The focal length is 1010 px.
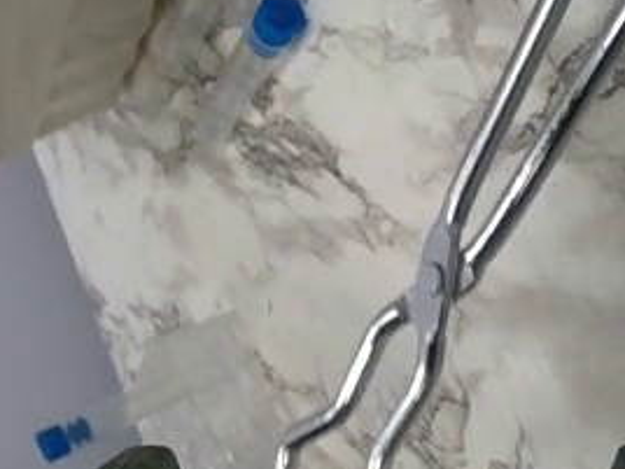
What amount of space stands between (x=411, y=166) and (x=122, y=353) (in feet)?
1.237

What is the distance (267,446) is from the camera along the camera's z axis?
1.432 ft

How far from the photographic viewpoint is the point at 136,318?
55.2cm

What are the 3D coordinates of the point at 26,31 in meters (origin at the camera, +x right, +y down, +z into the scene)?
(-0.085, -0.060, 0.324)

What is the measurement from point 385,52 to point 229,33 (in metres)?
0.091

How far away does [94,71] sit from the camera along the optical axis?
388 mm

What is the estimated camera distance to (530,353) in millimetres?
248

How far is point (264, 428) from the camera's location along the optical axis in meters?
0.431

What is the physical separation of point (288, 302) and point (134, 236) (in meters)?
0.158

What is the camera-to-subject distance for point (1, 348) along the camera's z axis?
0.660 metres

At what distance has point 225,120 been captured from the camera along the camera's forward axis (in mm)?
363

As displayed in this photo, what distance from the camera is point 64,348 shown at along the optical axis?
0.677 meters

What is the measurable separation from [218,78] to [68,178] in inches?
9.30

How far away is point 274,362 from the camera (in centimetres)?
40.1

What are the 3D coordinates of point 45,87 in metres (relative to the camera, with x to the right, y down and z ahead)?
(-0.091, -0.050, 0.372)

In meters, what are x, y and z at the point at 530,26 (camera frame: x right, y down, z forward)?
(0.041, -0.038, 0.188)
